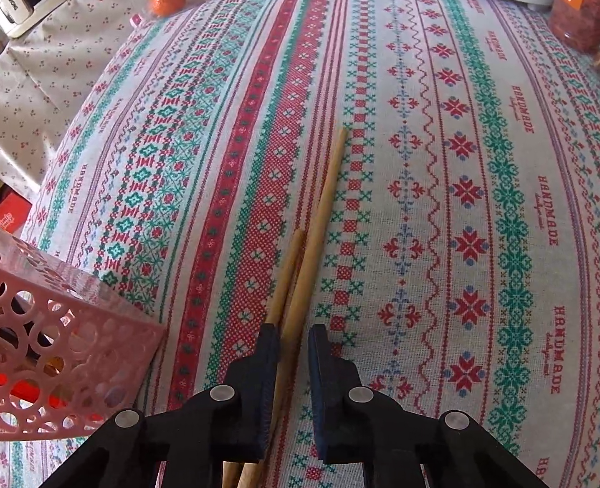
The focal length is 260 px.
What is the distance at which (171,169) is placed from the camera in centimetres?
17.4

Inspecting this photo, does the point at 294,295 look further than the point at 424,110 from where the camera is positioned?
No

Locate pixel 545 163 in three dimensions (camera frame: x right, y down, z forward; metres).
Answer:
(0.138, -0.046, 0.127)

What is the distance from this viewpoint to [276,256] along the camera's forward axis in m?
0.140

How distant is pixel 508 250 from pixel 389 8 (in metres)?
0.219

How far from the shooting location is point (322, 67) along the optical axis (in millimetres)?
179

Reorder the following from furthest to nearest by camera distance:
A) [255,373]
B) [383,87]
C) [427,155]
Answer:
[383,87] > [427,155] > [255,373]

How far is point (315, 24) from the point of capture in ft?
0.661

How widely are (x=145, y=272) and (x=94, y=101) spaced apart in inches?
8.51

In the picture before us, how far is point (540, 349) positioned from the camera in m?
0.099

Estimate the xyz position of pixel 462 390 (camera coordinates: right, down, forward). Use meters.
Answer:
(0.067, 0.060, 0.103)

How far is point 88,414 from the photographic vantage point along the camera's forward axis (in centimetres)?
9.6

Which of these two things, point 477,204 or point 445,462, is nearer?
point 445,462

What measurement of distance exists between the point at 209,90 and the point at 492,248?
20.3 cm

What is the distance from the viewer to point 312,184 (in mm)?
149

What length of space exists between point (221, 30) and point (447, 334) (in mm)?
293

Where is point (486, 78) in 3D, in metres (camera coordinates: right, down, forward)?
(0.124, -0.110, 0.153)

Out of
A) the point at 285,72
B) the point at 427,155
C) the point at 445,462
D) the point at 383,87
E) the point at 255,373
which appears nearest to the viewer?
the point at 445,462

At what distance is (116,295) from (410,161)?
169 millimetres

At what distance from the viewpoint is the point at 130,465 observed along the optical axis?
0.047 metres

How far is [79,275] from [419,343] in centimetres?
16.8

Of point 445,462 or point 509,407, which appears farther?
point 509,407

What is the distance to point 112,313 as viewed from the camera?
0.337 feet
